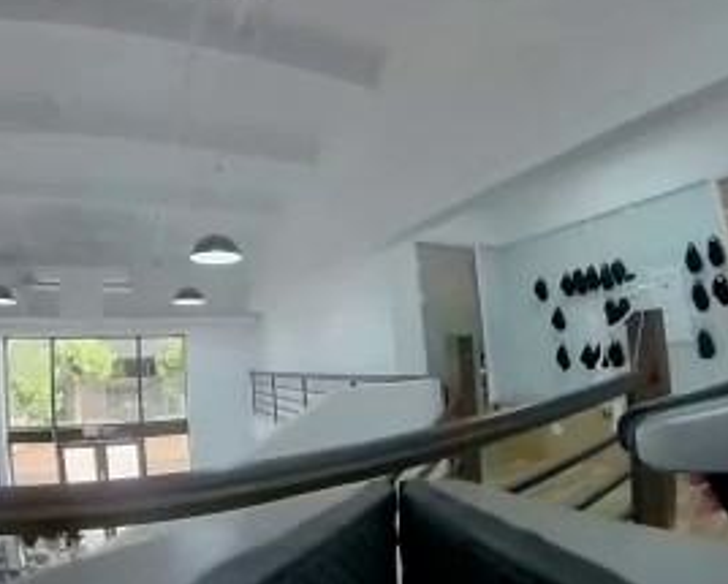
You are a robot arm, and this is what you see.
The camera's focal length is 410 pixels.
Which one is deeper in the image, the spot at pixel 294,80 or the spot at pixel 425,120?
spot at pixel 294,80
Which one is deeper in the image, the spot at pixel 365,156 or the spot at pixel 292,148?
spot at pixel 292,148
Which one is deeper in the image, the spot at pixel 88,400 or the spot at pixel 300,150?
spot at pixel 88,400
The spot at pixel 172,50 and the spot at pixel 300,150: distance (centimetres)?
190
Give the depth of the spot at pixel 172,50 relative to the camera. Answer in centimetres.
290
